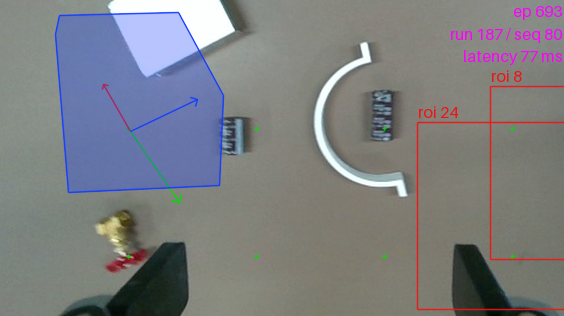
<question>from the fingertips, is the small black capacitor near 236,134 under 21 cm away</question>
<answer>No.</answer>
